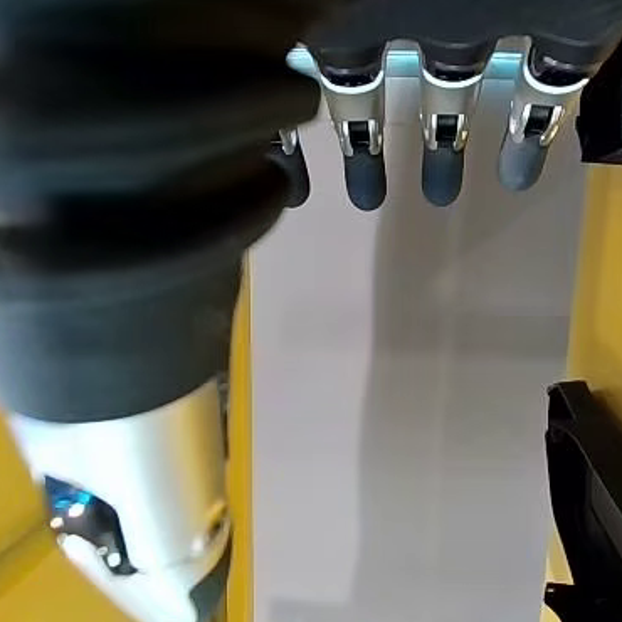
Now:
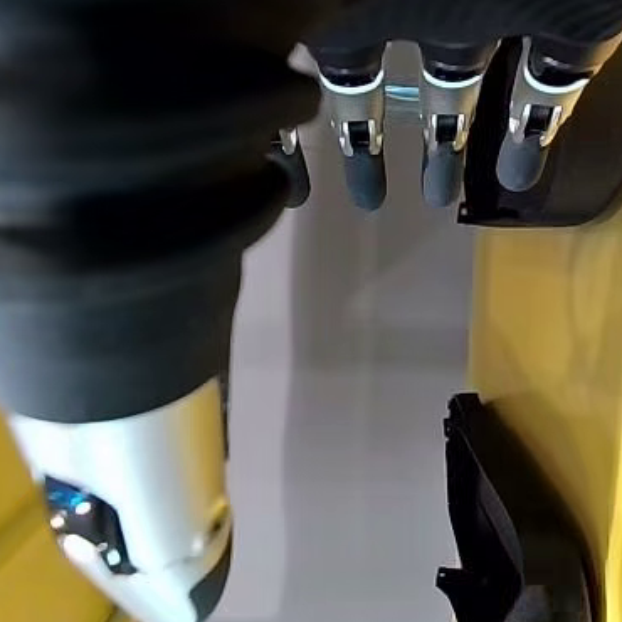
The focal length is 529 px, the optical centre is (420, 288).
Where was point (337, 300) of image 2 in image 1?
[420, 279]
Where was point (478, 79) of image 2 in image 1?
on the gripper
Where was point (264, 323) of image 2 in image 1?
[345, 301]
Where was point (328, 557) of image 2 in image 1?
[403, 549]
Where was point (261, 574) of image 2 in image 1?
[334, 559]
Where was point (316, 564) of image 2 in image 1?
[391, 555]
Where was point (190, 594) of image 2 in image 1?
on the gripper
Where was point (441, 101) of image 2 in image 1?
on the gripper
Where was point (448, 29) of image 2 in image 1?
on the gripper
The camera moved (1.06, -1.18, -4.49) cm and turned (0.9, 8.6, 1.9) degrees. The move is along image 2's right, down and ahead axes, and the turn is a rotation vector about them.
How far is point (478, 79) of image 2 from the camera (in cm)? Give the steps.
Match in image 1: it moves with the camera, so can't triangulate
Depth by eye: about 14.0 cm
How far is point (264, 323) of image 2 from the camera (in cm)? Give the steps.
Match in image 1: (345, 301)
Lens distortion: small
With the camera's turn undone = (345, 301) rotated by (-0.9, -8.6, -1.9) degrees = (262, 314)
Disparity in y = 314 - 323 = -9 px, too small to triangulate
Depth by eye: about 59.2 cm
